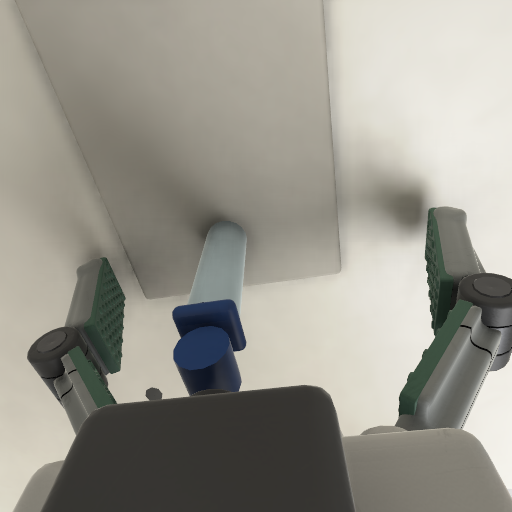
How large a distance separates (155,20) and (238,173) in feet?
0.191

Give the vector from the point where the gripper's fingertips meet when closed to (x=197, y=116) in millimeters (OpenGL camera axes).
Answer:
(-26, 53, 26)

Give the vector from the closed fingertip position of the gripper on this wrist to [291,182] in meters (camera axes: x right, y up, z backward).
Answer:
(0.011, 0.030, 0.013)

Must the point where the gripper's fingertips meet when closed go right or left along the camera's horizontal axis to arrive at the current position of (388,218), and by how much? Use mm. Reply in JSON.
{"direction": "right", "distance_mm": 56}

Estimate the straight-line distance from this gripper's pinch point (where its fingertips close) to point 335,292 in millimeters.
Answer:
48

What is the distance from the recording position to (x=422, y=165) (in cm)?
14.6

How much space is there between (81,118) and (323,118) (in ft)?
0.301

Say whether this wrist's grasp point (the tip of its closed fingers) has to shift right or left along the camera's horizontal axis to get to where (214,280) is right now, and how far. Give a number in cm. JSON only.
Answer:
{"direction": "left", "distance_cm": 1.7}

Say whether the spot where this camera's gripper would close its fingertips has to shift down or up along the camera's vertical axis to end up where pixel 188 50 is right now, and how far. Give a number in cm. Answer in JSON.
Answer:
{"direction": "up", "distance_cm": 7.1}

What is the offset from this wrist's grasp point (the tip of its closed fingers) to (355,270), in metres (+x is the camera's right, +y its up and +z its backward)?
(0.045, -0.007, -0.015)

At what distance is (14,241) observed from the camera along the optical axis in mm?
169

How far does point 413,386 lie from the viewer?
7.7cm

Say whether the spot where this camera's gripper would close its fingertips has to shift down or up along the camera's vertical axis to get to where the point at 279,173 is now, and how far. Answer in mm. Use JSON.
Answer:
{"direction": "up", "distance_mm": 34}

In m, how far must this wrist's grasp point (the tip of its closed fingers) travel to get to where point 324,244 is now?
0.028

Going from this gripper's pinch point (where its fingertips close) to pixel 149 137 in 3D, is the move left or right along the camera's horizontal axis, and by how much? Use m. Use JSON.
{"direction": "left", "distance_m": 0.045}

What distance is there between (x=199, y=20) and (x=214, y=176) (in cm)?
5.3

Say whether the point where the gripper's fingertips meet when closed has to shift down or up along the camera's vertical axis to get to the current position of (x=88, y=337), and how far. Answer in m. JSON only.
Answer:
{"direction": "down", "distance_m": 0.028}

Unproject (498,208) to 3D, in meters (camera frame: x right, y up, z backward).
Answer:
(0.107, 0.021, -0.155)

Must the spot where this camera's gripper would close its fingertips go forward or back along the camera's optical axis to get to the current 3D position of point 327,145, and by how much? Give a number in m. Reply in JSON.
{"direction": "back", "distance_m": 0.021}

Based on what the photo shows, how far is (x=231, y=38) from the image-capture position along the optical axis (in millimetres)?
119
